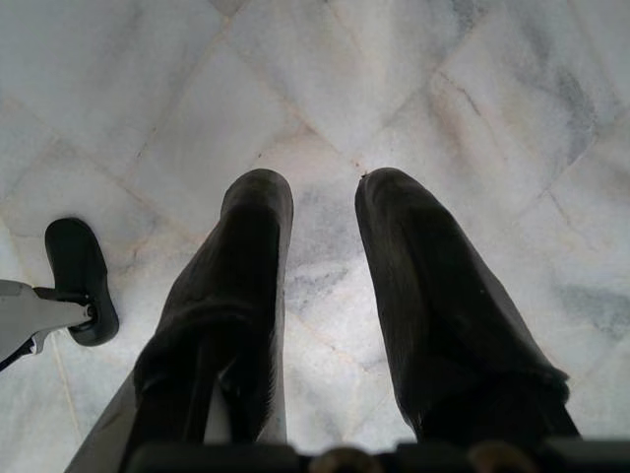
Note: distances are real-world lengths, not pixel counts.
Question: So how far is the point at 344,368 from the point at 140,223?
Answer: approx 40.8 cm

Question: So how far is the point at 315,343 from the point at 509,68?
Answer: approx 55.9 cm

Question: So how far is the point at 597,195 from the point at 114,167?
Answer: approx 80.5 cm

